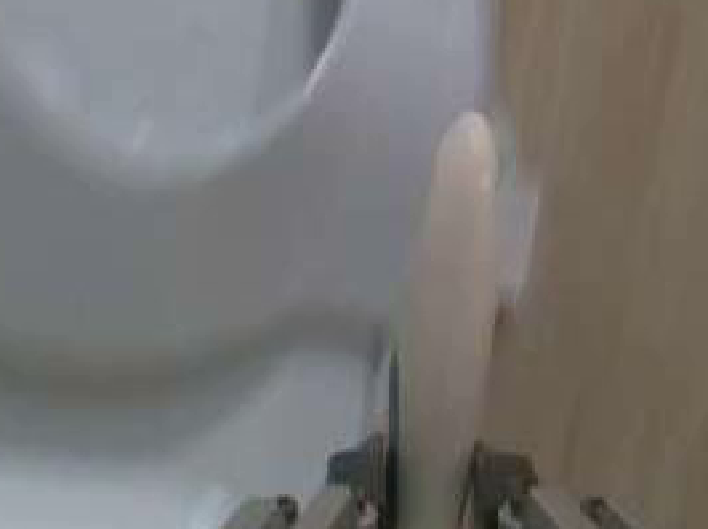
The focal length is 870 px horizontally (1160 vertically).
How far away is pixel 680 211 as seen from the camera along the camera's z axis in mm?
704

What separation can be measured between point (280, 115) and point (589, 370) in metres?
0.456

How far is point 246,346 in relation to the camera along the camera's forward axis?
1.415 feet

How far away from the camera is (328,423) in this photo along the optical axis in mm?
478

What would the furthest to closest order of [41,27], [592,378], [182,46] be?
[592,378] > [182,46] > [41,27]

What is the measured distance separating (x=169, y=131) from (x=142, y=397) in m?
0.098

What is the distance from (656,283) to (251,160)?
44.4 centimetres

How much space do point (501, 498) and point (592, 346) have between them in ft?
2.003

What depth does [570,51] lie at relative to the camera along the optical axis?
32.82 inches

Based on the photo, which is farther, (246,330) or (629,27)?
(629,27)

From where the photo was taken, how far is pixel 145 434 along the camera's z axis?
1.410 feet

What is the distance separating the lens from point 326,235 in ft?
1.407

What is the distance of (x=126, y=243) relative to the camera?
1.254 feet

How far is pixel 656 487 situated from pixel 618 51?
0.984ft

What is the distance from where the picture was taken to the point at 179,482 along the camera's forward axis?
44.4 cm

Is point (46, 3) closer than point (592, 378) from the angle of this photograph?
Yes

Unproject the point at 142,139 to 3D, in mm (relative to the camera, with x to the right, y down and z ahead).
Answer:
(-95, -43, 396)

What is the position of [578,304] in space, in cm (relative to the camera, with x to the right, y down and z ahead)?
(20.9, 2.6, 78.4)

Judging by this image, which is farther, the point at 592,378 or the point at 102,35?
the point at 592,378

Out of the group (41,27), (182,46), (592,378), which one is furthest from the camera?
(592,378)

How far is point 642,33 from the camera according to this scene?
764 mm

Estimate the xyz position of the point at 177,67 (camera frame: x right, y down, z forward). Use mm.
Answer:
(-89, -76, 439)

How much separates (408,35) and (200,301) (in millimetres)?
143
